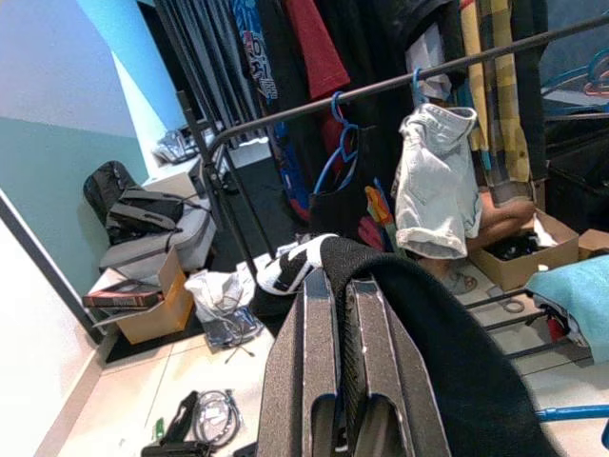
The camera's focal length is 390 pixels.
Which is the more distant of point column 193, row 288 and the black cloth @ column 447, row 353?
point column 193, row 288
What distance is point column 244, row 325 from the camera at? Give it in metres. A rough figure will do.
1.53
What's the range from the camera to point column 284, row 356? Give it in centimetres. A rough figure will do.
7
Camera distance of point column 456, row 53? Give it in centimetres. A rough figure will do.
83
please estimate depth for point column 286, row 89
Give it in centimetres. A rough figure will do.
81
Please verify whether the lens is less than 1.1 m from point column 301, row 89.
Yes.
